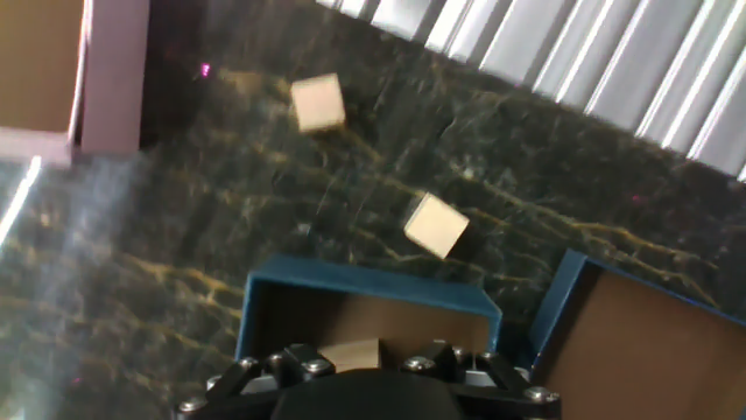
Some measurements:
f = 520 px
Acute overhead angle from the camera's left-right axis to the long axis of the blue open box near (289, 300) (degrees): 4°
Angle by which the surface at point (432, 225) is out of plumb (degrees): 85°
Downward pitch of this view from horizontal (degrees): 85°
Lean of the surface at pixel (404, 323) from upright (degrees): 89°
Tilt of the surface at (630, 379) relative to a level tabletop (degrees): 1°
